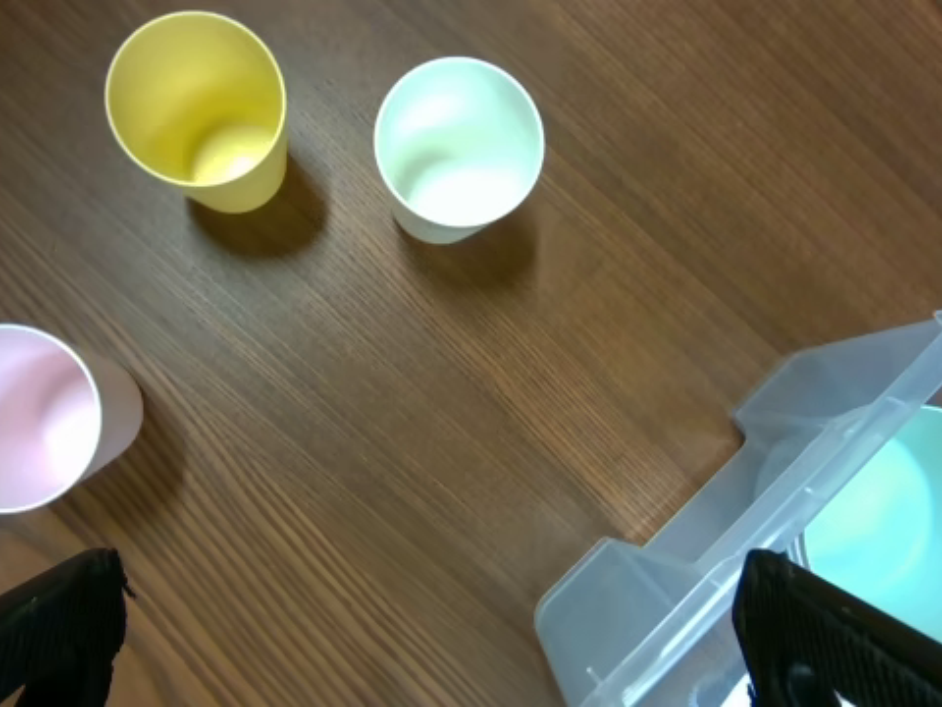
Please say whether the container at <640, 582> appears left or right of the yellow cup at <195, 87> in the photo. Format: JSON
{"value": "right"}
If the robot picked up the yellow cup at <195, 87> and carried it over to the container at <640, 582>, would it move up or down in the image? Format: JSON
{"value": "down"}
Does forward motion of 0.4 m put the gripper's fingertips on the near side of the point level with the yellow cup at <195, 87>? Format: JSON
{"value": false}
